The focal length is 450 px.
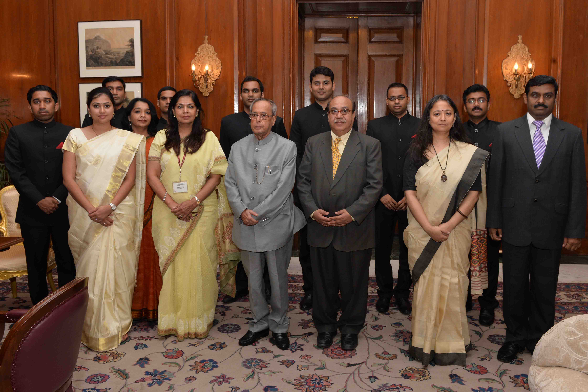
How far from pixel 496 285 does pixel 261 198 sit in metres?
2.07

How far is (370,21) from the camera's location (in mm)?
6594

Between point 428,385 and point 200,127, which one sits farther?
point 200,127

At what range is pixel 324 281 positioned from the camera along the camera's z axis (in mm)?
3170

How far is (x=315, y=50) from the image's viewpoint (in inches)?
261

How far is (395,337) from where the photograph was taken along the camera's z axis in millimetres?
3254

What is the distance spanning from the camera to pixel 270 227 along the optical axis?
10.0 feet

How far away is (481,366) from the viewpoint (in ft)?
9.22

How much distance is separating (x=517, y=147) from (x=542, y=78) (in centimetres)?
44

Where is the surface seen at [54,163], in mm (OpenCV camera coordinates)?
(-1885, -255, 3516)

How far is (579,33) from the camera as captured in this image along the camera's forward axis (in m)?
5.36

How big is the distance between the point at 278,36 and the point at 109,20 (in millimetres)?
2206

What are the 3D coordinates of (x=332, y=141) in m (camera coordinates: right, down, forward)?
(0.28, -0.39, 3.18)

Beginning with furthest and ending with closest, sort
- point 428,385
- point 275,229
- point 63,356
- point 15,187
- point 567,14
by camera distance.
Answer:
point 567,14, point 15,187, point 275,229, point 428,385, point 63,356

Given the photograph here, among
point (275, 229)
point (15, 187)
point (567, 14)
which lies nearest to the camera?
point (275, 229)

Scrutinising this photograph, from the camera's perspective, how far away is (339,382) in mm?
2615

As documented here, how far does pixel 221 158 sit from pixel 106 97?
0.92 metres

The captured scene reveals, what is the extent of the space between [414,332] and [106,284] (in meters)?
2.11

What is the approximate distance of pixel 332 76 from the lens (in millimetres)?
3875

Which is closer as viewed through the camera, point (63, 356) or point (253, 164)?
point (63, 356)

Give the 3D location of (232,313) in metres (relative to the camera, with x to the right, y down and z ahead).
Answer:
(-0.51, 0.98, 3.74)

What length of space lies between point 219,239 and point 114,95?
6.28 ft

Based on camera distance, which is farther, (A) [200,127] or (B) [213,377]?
(A) [200,127]
